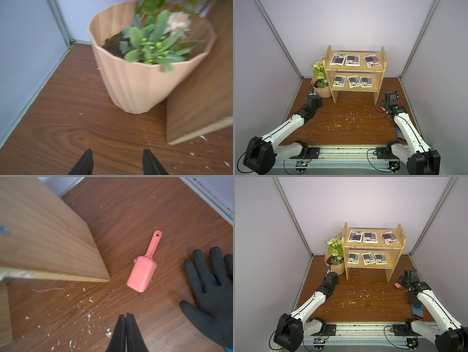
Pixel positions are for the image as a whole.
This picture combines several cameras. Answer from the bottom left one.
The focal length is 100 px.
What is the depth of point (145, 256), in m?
0.264
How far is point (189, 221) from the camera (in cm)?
27.8
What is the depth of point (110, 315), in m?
0.266
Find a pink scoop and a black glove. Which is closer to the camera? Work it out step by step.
Pink scoop: pixel (142, 272), depth ≈ 24.6 cm
Black glove: pixel (222, 297), depth ≈ 19.2 cm
Comparison: 19.2 < 24.6
Closer to the camera: black glove
